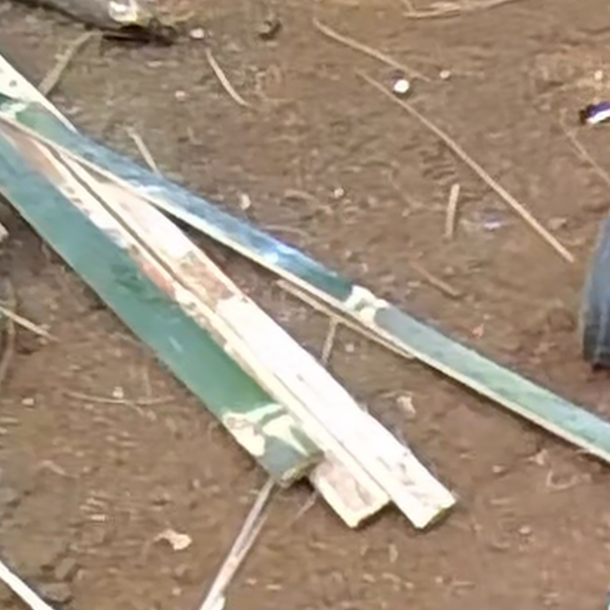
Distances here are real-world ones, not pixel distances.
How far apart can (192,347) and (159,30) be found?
0.491 meters

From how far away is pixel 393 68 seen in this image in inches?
43.98

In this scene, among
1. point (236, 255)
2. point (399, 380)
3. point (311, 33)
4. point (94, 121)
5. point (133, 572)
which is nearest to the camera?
point (133, 572)

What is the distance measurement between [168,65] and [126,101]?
0.288ft

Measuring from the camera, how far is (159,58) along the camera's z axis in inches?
45.30

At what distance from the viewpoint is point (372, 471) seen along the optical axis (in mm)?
732

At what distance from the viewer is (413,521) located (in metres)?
0.714

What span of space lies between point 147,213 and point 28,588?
13.72 inches

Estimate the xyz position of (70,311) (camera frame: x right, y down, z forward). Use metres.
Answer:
(-0.175, 0.005, 0.859)

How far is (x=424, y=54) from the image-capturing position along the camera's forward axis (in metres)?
1.149

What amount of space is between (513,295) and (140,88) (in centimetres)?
42.8

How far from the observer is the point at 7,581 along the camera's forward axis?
2.178 feet

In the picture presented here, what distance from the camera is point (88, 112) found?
105.0 centimetres

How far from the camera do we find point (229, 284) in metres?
0.858

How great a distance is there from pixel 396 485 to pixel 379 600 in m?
0.076

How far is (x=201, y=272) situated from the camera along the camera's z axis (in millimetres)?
864

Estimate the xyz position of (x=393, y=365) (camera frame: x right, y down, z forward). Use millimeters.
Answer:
(60, 41, 816)

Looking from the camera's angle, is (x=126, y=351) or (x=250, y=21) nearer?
(x=126, y=351)

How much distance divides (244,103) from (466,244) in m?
0.278

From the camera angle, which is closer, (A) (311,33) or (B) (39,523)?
(B) (39,523)

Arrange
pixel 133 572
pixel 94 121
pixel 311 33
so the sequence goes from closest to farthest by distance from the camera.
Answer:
pixel 133 572 → pixel 94 121 → pixel 311 33

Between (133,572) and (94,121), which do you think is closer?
(133,572)

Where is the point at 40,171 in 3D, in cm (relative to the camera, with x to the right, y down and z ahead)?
(-22.2, -11.2, 95.8)
